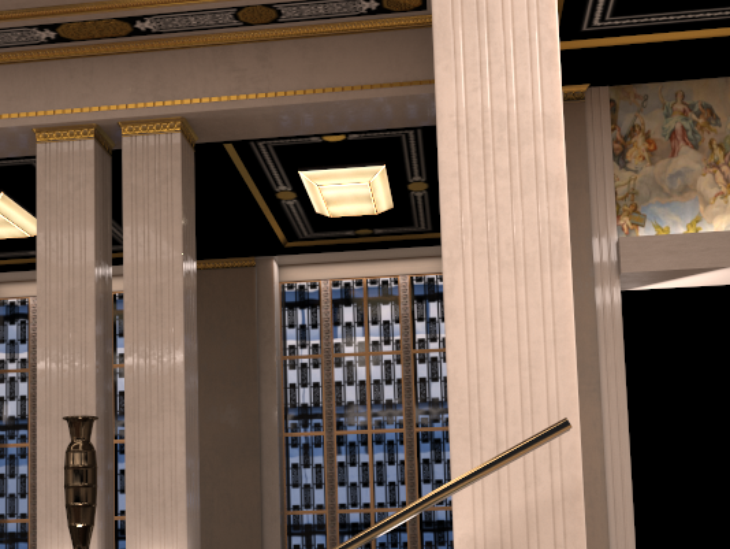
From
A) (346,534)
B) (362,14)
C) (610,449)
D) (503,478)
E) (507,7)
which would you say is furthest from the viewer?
(346,534)

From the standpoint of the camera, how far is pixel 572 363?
260 inches

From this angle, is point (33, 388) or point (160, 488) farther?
point (33, 388)

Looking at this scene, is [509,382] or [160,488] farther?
[160,488]

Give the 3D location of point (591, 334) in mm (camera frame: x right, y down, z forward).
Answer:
(2412, 657, 13100)

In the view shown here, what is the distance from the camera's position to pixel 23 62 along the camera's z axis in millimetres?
14160

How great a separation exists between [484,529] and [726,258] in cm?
748

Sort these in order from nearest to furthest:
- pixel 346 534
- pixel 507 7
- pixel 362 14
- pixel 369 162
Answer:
pixel 507 7, pixel 362 14, pixel 369 162, pixel 346 534

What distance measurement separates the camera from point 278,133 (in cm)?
1468

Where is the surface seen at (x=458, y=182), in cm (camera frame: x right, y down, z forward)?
(52, -50, 689)

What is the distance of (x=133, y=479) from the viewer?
1314 cm

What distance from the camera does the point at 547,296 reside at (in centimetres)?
670

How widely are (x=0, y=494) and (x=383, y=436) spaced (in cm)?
686

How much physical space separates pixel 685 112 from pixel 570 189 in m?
1.49

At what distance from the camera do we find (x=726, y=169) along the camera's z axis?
13444 mm

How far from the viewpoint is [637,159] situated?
13.5 meters

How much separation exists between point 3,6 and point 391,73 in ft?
14.1

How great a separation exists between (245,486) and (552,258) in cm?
1377

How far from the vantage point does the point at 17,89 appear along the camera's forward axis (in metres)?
14.1

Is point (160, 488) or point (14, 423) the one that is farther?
point (14, 423)

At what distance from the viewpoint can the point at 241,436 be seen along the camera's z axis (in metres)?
19.9

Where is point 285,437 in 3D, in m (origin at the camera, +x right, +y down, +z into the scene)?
(-1.37, 2.79, 20.50)

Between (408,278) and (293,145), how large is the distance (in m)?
5.83
